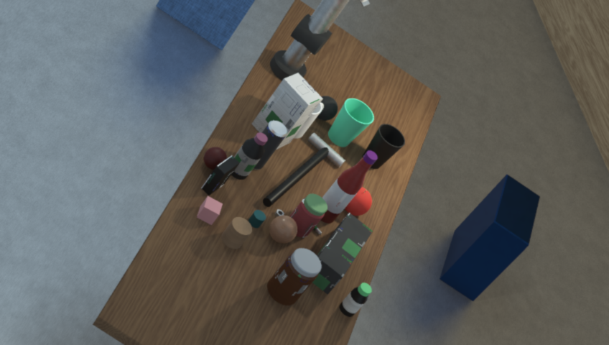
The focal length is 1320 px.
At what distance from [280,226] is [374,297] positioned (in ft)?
4.587

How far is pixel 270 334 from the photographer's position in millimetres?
2948

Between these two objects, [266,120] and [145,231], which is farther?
[145,231]

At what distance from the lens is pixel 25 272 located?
3759mm

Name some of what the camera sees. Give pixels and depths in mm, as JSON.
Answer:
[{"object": "ball", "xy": [328, 108], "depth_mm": 3524}, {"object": "bottle", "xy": [355, 300], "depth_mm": 3078}]

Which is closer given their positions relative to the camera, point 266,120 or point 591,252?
point 266,120

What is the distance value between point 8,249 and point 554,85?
3.068 metres

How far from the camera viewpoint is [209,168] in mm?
3196

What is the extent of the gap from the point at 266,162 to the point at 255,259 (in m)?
0.304

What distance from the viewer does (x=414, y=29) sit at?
5.726 metres

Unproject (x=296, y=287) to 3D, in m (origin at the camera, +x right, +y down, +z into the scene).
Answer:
(-0.017, 0.258, 2.979)

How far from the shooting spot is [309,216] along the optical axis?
315.5cm

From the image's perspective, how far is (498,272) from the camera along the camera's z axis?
181.00 inches

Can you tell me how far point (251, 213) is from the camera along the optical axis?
3179 mm

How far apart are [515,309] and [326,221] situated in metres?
1.708

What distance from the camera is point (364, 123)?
3463 millimetres

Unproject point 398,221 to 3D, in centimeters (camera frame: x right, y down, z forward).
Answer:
(34.0, 17.6, 479.1)

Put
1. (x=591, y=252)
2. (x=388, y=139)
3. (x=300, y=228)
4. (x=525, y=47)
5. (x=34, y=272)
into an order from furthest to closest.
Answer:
(x=525, y=47)
(x=591, y=252)
(x=34, y=272)
(x=388, y=139)
(x=300, y=228)
